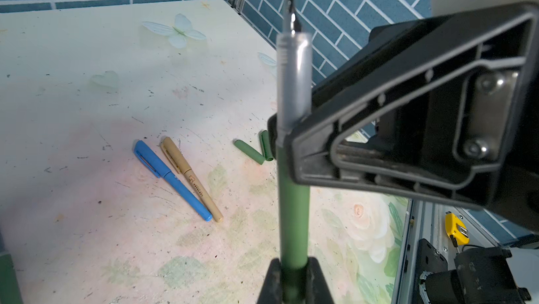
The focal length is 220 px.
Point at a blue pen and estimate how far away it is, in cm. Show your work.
Location: (143, 152)
Endpoints: (135, 144), (209, 221)
Apparent size = √((209 − 135)² + (221 − 144)²) = 107 px
Physical size ≈ 13.5 cm
Depth = focal length × physical size / apparent size = 220 × 13.5 / 107 = 27.8 cm
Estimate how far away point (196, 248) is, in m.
0.271
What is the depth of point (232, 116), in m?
0.406
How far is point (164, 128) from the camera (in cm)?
33.2
